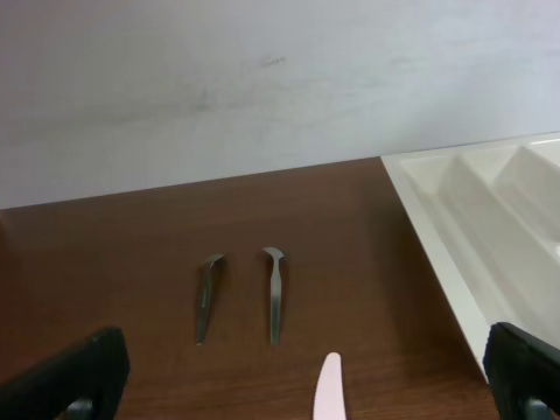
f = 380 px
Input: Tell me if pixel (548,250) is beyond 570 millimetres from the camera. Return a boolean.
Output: False
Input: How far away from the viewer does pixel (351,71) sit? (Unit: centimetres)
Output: 55.3 centimetres
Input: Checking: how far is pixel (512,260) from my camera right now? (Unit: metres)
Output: 0.326 metres
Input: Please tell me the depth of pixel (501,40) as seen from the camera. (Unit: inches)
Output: 20.5 inches
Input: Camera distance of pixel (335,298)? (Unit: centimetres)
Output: 34.7 centimetres
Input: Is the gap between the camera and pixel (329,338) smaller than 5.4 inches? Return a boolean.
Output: False
